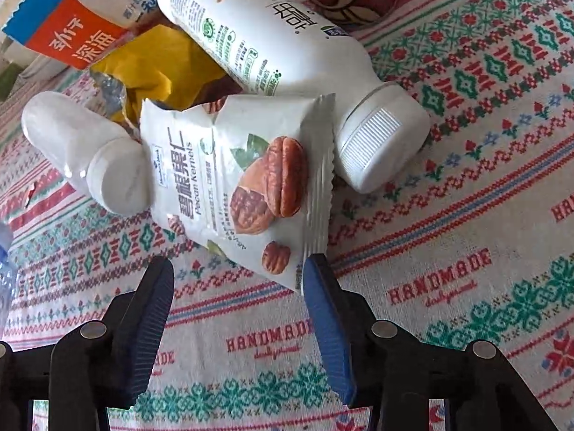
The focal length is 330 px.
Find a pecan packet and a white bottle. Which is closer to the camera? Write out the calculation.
Pecan packet: pixel (242, 168), depth ≈ 10.9 cm
White bottle: pixel (94, 153), depth ≈ 16.1 cm
Compare the depths: 10.9 < 16.1
Closer to the camera: pecan packet
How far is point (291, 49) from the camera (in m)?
0.103
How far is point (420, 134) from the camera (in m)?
0.097
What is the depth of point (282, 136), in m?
0.097
